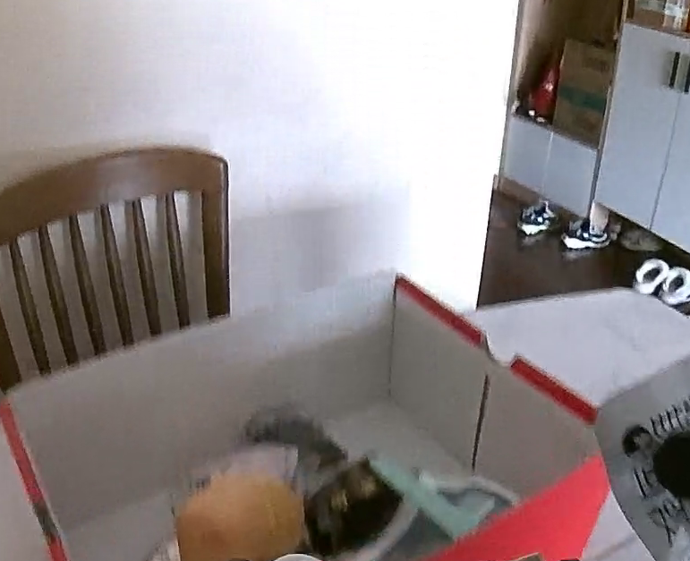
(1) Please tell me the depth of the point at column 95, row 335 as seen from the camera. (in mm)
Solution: 1088 millimeters
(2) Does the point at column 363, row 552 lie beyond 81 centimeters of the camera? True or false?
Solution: False
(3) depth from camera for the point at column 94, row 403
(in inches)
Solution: 14.6 inches
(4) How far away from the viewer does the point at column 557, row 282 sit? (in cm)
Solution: 248.5 centimeters
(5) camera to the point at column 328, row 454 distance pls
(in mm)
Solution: 429 millimeters
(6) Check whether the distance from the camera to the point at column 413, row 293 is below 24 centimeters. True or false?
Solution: False
